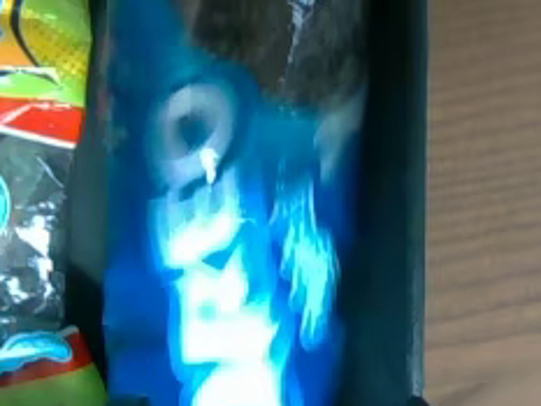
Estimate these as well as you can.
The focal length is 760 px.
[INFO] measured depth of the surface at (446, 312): 22.4cm
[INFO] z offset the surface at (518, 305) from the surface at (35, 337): 5.8cm
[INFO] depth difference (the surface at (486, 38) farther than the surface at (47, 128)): 4.9cm
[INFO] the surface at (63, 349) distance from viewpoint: 17.3cm
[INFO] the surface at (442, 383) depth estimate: 22.9cm
